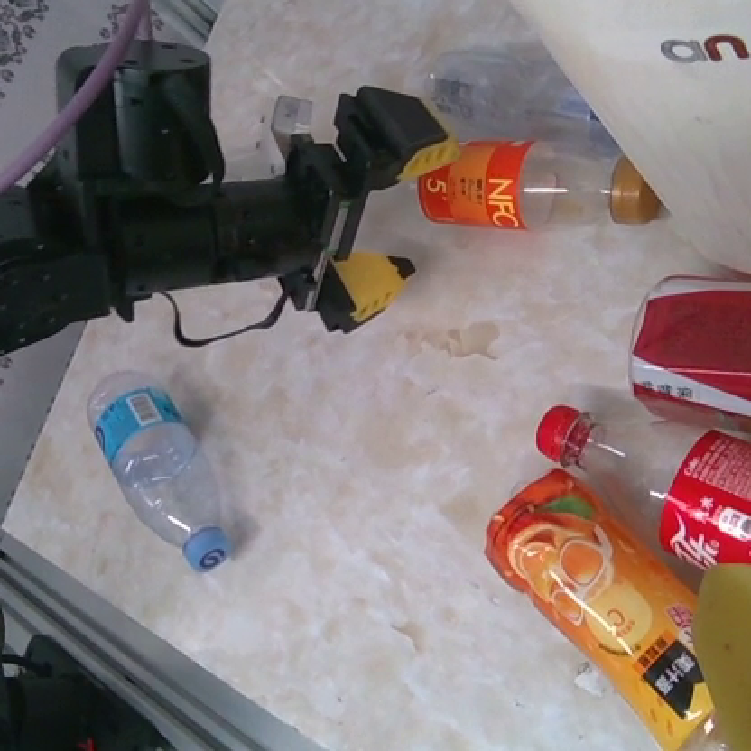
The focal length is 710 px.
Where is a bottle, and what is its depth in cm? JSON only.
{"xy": [165, 477], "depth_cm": 55.5}
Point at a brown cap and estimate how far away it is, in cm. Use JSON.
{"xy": [634, 206], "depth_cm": 41.2}
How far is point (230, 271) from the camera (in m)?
0.39
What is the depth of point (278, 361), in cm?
59.5
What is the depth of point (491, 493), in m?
0.43
